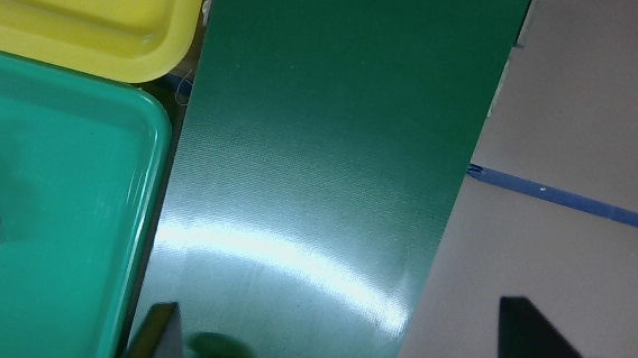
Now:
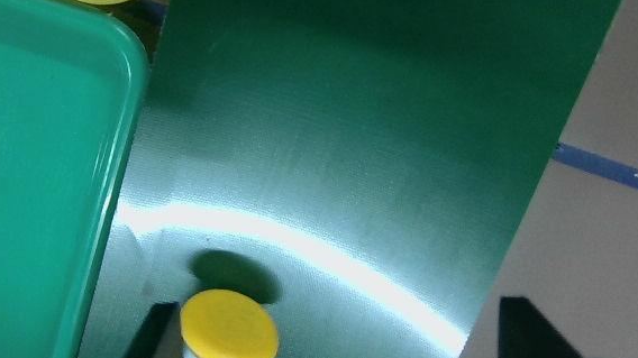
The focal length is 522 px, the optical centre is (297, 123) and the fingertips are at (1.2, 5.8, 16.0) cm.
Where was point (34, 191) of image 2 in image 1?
[78, 221]
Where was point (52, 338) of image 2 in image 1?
[93, 341]
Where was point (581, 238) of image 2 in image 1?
[503, 239]
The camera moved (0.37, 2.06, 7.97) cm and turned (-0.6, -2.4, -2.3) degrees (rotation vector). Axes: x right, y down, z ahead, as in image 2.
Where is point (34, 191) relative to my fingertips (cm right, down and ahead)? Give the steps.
Match in image 1: (78, 221)
Lens distortion: small
With the camera's turn undone = (78, 221) rotated by (0.6, 2.4, 2.3) degrees = (100, 206)
Shift in x = 100 - 34 = 66 px
Pixels from centre = 100 - 297 = -197 px
Depth = (focal length * move right - pixels from centre * move ahead) / shift = (522 * 0.37 - (-197) * 7.97) / 66 = (193.14 - (-1570.09)) / 66 = 1763.23 / 66 = 26.7 cm
Right of the camera = (x - centre x) * depth / focal length = (34 - 297) * 26.7 / 522 = -13.5 cm
Down from the camera = (y - centre y) * depth / focal length = (191 - 123) * 26.7 / 522 = 3.5 cm
From the fingertips = (right, down, depth) - fingertips = (-13.5, 3.5, 26.7) - (1.2, 5.8, 16.0) = (-14.7, -2.3, 10.7) cm
Between the fingers? no
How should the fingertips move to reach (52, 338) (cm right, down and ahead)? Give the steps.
Match in image 1: (93, 341)
Lens distortion: small
With the camera's turn undone = (93, 341) rotated by (0.6, 2.4, 2.3) degrees = (110, 324)
Shift in x = 110 - 52 = 58 px
Pixels from centre = 110 - 297 = -187 px
Depth = (focal length * move right - pixels from centre * move ahead) / shift = (522 * 0.37 - (-187) * 7.97) / 58 = (193.14 - (-1490.39)) / 58 = 1683.53 / 58 = 29.0 cm
Right of the camera = (x - centre x) * depth / focal length = (52 - 297) * 29.0 / 522 = -13.6 cm
Down from the camera = (y - centre y) * depth / focal length = (338 - 123) * 29.0 / 522 = 11.9 cm
From the fingertips = (right, down, depth) - fingertips = (-13.6, 11.9, 29.0) - (1.2, 5.8, 16.0) = (-14.8, 6.1, 13.0) cm
Between the fingers? no
